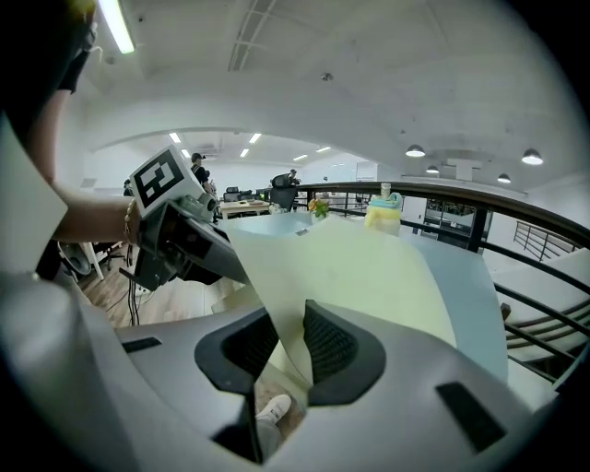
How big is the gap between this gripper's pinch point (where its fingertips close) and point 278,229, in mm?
558

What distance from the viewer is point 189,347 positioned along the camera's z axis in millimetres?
41

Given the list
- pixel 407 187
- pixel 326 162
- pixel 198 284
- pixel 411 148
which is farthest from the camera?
pixel 326 162

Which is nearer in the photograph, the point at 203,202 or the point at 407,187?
the point at 203,202

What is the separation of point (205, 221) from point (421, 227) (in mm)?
961

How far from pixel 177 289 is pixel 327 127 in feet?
13.237

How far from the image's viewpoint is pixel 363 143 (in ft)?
11.020

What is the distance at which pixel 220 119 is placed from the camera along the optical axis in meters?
1.923

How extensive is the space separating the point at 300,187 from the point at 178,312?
5.619ft

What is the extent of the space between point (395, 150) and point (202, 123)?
5.614 metres

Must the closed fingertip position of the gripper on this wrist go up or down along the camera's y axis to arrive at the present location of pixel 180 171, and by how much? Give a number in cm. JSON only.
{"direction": "up", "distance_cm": 11.4}

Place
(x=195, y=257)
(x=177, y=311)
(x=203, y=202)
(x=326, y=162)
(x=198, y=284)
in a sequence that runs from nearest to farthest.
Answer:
(x=195, y=257) → (x=203, y=202) → (x=177, y=311) → (x=198, y=284) → (x=326, y=162)

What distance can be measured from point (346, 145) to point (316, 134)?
38.41 inches

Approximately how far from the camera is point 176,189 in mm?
107

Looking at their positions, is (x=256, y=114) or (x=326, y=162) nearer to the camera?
(x=256, y=114)

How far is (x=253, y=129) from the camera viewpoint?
7.418 feet

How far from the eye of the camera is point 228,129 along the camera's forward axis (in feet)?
6.913

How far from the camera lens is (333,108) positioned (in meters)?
2.509

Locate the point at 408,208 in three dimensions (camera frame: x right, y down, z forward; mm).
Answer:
(5228, -1144, 5293)

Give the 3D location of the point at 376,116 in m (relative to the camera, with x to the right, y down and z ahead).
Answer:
(2.213, -3.174, 2.777)

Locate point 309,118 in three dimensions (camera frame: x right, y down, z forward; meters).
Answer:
(0.316, -2.523, 2.527)

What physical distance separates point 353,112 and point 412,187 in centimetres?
353.6

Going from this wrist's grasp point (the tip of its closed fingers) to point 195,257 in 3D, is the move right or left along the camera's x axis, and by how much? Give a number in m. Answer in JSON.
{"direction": "left", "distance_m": 0.090}

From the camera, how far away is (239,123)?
2.091 meters

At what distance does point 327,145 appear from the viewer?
3.093 meters

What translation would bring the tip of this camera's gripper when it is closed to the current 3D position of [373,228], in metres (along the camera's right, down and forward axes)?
(0.231, -0.069, 0.258)

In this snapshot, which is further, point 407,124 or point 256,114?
point 407,124
